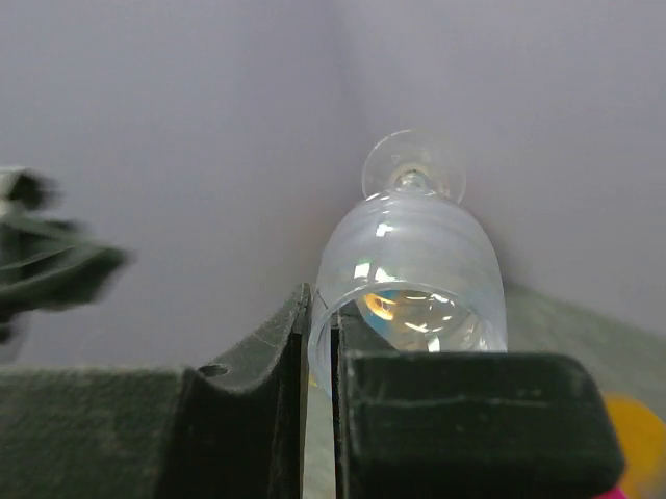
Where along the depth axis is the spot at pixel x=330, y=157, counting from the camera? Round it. 102 centimeters from the camera.
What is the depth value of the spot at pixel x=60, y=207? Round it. Close to 67 centimeters.
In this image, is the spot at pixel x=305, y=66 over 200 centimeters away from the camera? no
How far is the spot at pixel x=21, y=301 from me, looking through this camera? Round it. Its depth is about 35 centimeters.
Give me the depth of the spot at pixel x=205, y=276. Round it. 88 centimeters.
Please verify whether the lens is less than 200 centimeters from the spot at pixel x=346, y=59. yes
